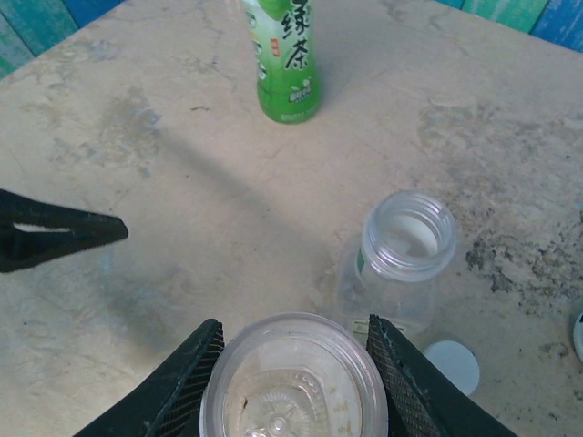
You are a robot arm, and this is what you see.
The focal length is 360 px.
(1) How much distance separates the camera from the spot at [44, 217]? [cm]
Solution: 15.0
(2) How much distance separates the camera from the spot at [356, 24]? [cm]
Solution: 47.3
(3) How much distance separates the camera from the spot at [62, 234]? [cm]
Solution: 17.4
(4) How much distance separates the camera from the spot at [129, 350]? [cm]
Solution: 29.0
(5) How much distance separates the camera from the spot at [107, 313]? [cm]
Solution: 30.5
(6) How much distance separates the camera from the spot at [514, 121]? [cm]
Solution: 37.9
